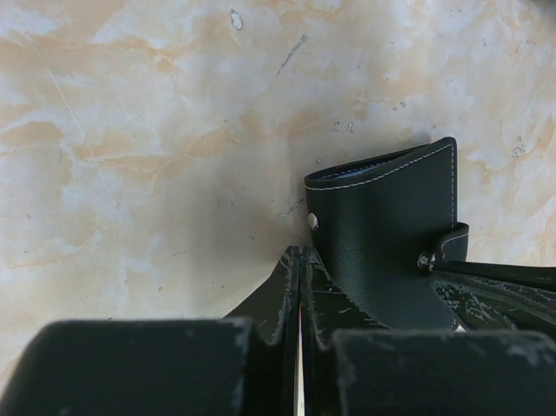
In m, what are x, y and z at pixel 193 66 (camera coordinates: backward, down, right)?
(-0.120, -0.045, -0.027)

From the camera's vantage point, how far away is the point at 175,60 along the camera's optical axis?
118 mm

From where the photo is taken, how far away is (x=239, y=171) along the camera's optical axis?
135 mm

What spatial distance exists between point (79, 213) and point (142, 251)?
0.88 inches

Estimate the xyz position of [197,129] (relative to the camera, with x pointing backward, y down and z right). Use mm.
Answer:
(-125, -26, -26)

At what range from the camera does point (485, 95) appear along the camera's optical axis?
178 mm

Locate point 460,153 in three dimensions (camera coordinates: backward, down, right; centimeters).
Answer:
(-18.1, -2.7, 9.1)

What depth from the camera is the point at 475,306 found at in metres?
0.142

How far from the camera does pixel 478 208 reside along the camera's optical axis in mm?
197

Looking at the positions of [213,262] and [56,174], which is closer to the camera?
[56,174]

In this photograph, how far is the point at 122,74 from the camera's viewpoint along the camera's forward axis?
113mm

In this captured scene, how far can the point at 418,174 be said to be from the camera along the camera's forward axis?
154 mm

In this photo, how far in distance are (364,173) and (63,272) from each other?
0.353 feet

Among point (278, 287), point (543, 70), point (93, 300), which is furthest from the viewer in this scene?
point (543, 70)

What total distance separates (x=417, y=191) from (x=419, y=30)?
0.067m

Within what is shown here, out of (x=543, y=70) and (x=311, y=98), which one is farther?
(x=543, y=70)

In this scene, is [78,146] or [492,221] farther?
[492,221]

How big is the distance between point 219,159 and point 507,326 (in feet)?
0.390

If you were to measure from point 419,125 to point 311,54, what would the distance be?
0.204 feet

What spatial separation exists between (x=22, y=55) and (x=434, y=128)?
155 mm

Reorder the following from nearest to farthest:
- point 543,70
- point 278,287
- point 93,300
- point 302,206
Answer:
point 278,287 < point 93,300 < point 302,206 < point 543,70

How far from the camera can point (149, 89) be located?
0.382 ft

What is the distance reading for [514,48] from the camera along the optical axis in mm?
179
